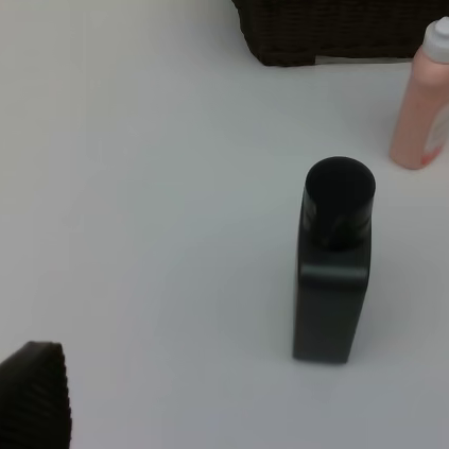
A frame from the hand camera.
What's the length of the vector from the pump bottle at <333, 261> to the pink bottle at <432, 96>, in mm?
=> 160mm.
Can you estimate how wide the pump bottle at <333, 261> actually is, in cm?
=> 3.3cm.
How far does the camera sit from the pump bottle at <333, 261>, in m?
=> 0.294m.
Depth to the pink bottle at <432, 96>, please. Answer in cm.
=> 40.2cm.
